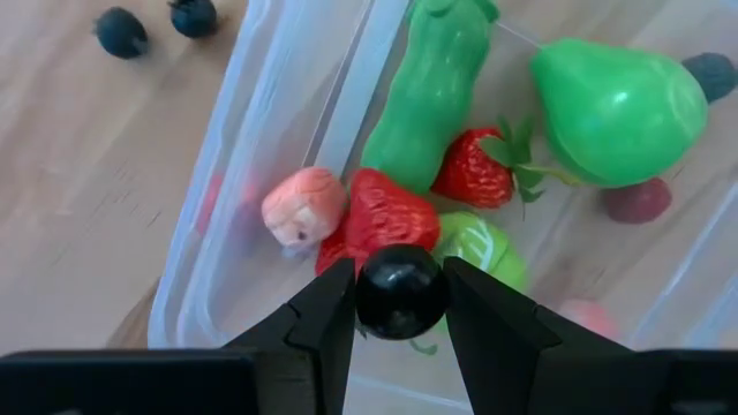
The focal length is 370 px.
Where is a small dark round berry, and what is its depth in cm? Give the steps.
Location: (400, 292)
Edges: (402, 244), (402, 339)
Apparent span = 339 - 244 = 95 px
Real span ≈ 2.4 cm
Depth = focal length · real span / apparent span = 370 · 2.4 / 95 = 9.3 cm
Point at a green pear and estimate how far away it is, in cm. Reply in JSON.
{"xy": [617, 110], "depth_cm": 12.1}
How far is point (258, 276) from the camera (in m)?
0.167
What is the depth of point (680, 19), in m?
0.162
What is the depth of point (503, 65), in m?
0.155
